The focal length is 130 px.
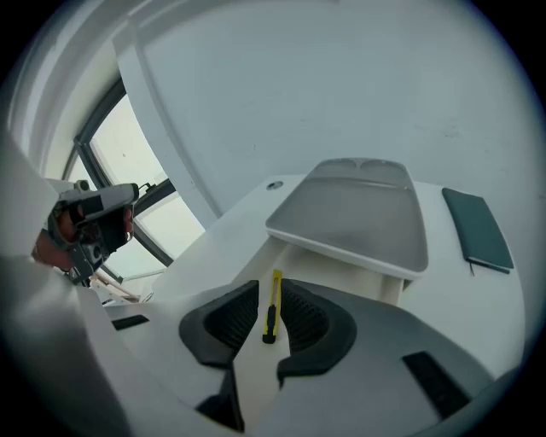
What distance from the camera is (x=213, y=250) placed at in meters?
0.317

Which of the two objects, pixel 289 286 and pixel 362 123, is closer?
pixel 289 286

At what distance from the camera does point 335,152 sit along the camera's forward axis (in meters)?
0.550

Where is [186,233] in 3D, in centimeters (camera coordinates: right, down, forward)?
(-81.7, 16.5, 107.7)

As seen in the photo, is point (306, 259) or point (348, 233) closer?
point (348, 233)

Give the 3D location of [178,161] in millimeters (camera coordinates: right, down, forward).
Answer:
(-397, -228, 448)

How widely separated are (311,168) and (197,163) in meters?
0.527

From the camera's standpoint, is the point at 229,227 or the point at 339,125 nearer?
the point at 229,227

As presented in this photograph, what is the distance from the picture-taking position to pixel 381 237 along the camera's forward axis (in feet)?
0.385

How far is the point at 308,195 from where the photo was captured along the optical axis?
22.0 cm

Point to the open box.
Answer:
[341, 274]

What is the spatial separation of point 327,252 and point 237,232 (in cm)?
26.1

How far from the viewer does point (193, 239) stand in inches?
44.51

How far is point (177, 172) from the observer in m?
0.471

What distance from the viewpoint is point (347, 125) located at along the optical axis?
0.478 meters

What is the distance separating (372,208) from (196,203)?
0.660 metres

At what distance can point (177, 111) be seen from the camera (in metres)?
0.357

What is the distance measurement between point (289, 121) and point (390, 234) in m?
0.540
